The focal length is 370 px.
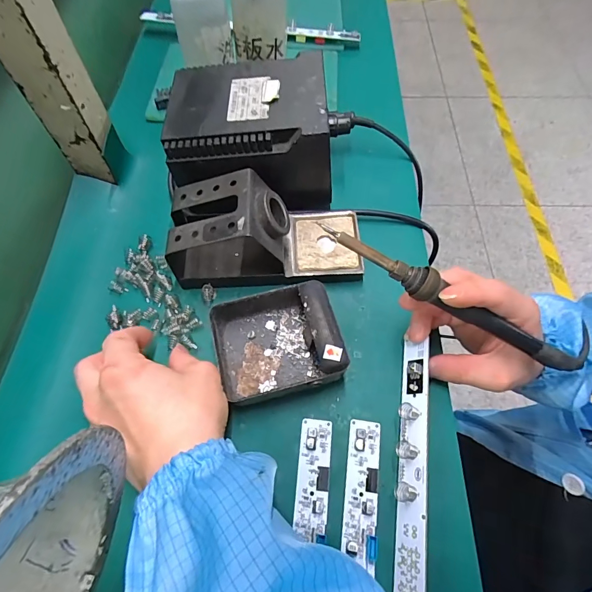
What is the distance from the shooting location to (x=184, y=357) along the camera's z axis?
0.269 metres

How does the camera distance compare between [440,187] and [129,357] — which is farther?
[440,187]

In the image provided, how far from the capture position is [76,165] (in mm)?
362

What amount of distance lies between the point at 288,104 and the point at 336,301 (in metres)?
0.169

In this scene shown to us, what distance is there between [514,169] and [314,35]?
1.201 m

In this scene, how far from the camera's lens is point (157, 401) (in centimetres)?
21.2

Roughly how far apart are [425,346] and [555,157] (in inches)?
60.13

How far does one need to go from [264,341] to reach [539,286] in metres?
1.136

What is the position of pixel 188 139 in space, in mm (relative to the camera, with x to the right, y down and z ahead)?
(-88, -128, 304)

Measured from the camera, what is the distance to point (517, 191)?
133.7cm

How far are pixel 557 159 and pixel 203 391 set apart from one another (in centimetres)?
165.3

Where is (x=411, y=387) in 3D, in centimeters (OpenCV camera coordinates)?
(8.4, 6.7, 27.2)

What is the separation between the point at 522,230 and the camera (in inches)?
49.44

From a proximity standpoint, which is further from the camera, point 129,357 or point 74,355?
point 74,355

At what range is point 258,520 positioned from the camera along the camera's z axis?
0.157m

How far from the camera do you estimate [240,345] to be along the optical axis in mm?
305

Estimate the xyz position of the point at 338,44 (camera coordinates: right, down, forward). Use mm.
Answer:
(55, -328, 488)

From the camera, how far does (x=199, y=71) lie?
1.132ft

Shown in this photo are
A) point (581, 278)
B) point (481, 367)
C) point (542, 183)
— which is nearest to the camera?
point (481, 367)

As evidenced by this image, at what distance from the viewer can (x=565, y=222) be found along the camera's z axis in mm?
1259

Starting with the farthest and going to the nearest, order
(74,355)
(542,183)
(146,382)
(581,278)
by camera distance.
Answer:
(542,183), (581,278), (74,355), (146,382)

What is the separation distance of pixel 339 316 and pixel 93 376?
187 mm

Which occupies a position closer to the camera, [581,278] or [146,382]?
[146,382]
